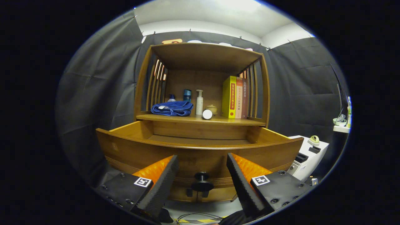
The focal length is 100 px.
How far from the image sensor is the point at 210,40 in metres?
1.083

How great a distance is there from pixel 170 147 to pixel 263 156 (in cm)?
17.3

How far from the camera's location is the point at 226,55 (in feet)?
1.409

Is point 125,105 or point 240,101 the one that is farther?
point 125,105

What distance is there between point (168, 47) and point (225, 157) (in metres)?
0.544

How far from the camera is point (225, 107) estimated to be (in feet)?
2.100

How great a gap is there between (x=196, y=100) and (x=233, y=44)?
130.8cm

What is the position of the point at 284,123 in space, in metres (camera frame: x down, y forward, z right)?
(0.110, 1.128, 1.162)

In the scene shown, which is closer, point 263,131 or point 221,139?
point 263,131

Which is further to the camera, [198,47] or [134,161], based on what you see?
[198,47]

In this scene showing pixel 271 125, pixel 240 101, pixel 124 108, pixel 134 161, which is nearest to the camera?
pixel 134 161

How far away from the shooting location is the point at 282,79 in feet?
3.640

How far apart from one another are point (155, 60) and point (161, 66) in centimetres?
10.0

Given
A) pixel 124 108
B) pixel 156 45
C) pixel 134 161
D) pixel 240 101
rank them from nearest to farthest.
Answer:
pixel 134 161
pixel 156 45
pixel 240 101
pixel 124 108

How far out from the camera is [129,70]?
823mm

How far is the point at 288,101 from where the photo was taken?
1064 mm

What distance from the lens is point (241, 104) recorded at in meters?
0.549

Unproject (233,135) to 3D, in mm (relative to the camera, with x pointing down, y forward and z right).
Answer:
(119, 521, 161)

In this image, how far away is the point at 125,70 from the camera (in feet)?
2.506

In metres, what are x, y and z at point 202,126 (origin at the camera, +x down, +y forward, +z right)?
(0.052, 0.505, -0.005)

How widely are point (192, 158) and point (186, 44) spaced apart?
0.501m

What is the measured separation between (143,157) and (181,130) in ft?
1.146

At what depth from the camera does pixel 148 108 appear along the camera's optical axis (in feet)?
1.549
